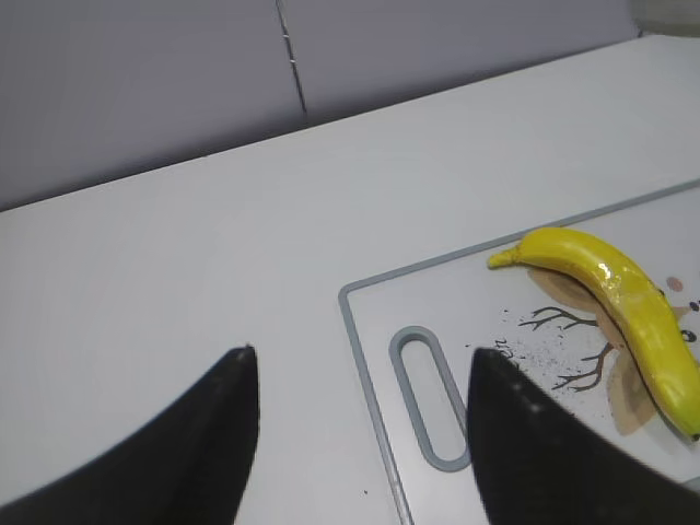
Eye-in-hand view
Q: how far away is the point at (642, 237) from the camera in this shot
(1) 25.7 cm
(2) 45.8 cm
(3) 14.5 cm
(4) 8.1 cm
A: 2
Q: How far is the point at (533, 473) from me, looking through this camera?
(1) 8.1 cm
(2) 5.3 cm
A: 1
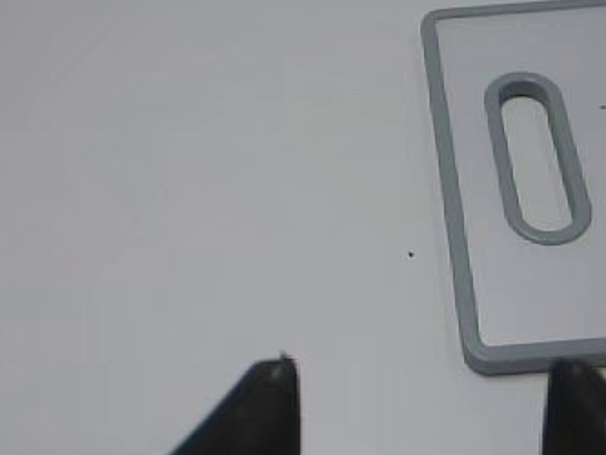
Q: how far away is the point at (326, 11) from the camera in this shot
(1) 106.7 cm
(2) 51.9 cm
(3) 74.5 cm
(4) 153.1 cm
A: 2
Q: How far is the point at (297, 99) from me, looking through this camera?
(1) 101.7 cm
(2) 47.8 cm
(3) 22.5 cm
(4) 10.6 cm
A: 2
